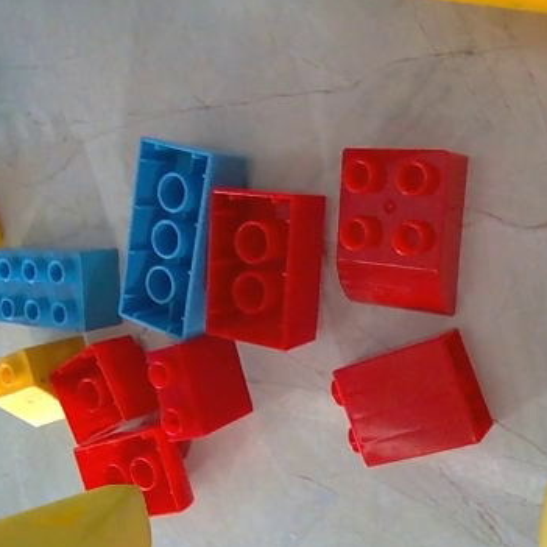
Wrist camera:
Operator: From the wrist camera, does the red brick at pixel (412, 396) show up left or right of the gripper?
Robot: right
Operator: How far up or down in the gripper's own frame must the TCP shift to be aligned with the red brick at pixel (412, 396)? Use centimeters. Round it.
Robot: 4 cm down
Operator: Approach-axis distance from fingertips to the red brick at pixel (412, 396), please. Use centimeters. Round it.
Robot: 8 cm
